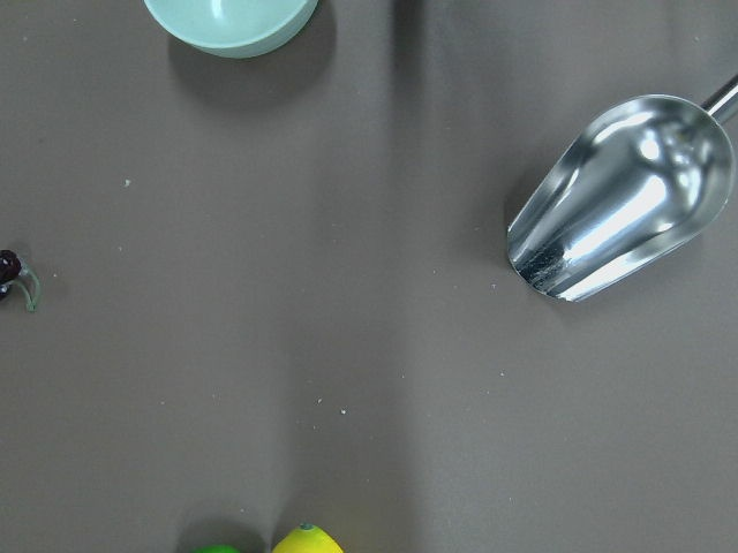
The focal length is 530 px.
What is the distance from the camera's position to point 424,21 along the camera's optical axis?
39.7cm

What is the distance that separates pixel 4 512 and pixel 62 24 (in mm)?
396

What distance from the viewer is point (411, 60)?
0.40m

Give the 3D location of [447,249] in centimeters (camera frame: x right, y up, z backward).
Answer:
(5.6, 1.8, -38.6)

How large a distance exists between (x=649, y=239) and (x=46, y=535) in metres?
0.49

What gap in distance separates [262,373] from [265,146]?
172 millimetres

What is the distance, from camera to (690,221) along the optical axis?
341 mm

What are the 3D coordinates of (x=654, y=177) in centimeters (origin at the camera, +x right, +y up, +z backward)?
(18.1, 6.2, -34.0)

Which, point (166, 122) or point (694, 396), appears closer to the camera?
point (694, 396)

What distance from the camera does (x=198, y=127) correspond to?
0.42m

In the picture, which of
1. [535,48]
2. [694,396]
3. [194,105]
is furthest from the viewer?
[194,105]

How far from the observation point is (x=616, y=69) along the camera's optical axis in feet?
1.24

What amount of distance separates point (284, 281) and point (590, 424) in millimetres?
240

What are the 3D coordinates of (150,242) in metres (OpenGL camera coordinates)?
(-0.171, 0.025, -0.416)

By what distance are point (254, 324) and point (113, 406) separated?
0.423 feet

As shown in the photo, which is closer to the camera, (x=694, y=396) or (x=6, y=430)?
(x=694, y=396)

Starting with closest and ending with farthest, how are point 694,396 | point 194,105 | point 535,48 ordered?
point 694,396, point 535,48, point 194,105

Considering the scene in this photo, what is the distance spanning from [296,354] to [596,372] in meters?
0.21

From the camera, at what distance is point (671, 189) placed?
0.34m

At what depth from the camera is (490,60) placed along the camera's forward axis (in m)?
0.39

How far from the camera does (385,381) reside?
38.6 cm

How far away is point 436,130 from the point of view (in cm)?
39.2

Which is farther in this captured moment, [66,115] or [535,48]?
[66,115]
